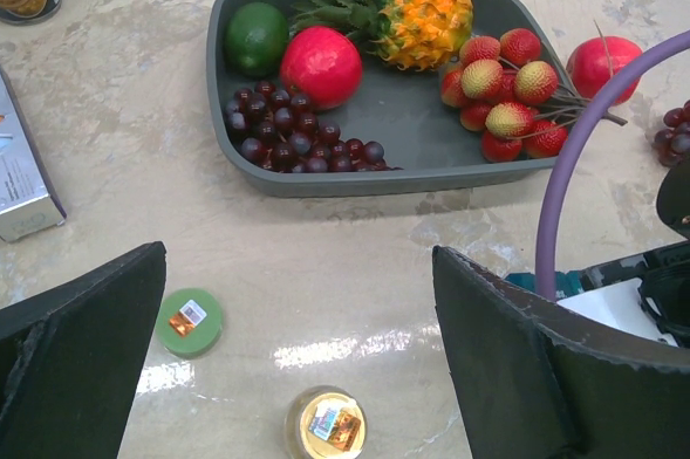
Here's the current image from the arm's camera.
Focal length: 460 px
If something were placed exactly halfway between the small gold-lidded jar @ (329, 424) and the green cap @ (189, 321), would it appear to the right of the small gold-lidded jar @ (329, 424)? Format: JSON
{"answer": "no"}
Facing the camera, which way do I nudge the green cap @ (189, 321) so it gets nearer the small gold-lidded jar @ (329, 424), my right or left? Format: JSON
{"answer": "left"}
